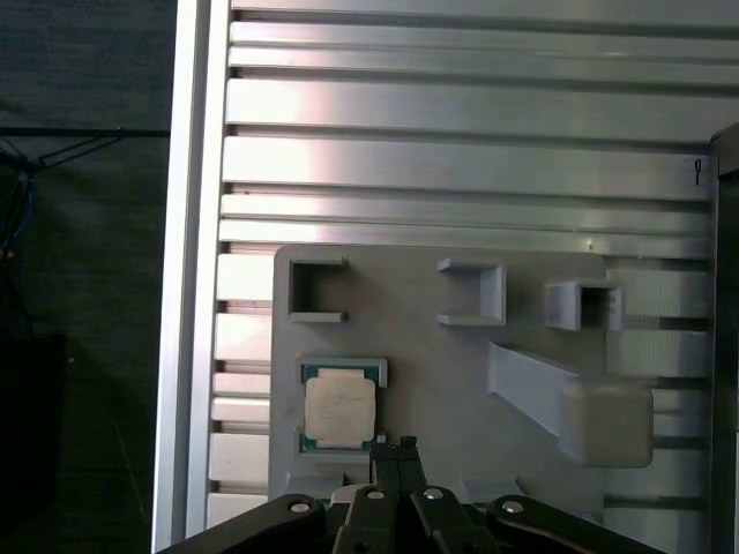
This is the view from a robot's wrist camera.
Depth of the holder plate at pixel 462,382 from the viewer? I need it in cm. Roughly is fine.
~30 cm
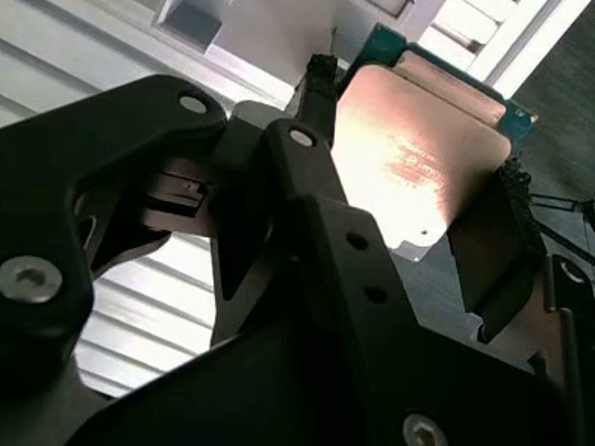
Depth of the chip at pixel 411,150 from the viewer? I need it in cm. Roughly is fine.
~14 cm
